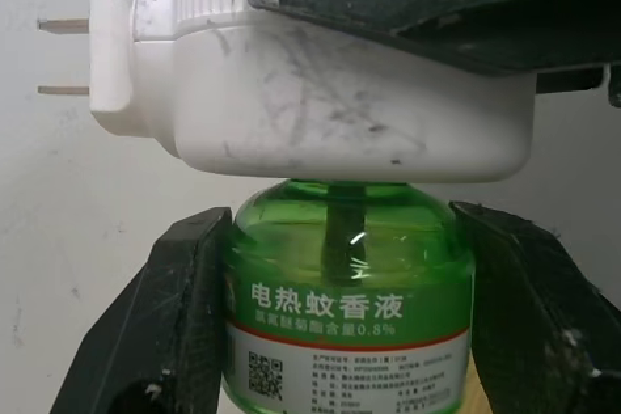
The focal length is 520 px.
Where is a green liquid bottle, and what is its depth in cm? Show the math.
Pixel: (341, 316)
Edge pixels: (224, 309), (471, 315)
Apparent size = sqrt((471 - 224)^2 + (315 - 309)^2) = 247 px
Real size ≈ 3.6 cm
Depth = focal length * real size / apparent size = 520 * 3.6 / 247 = 7.6 cm
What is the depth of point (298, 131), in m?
0.06
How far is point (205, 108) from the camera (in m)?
0.07
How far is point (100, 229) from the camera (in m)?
0.23
